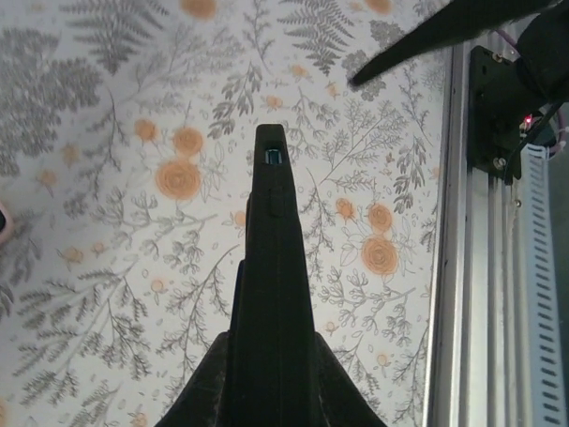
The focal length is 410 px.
**I need to know: is the surface at <421, 282> nearer the camera than the surface at <279, 386> is?
(A) No
(B) Yes**
A

**how far away is the surface at <485, 119> from the surface at <421, 282>
(A) 6.2 centimetres
(B) 23.9 centimetres
(C) 12.2 centimetres**
B

**Now find how far the surface at <217, 104> is from the surface at <279, 386>.
(A) 25.0 centimetres
(B) 53.3 centimetres
(C) 36.5 centimetres**
C

**How far back from the surface at <59, 302> is the surface at <57, 65> along the optical axis?
(A) 10.1 centimetres
(B) 6.6 centimetres
(C) 23.5 centimetres
(D) 15.4 centimetres**
B

**Give the depth of the surface at <217, 104> relative to the camera.
(A) 121.1 centimetres
(B) 39.7 centimetres
(C) 69.4 centimetres**
B

